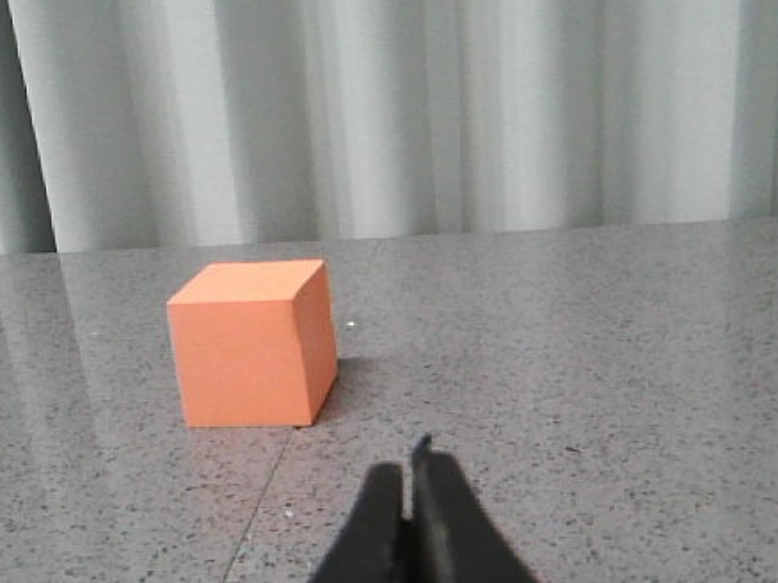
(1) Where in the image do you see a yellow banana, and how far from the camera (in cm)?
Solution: Not in the image
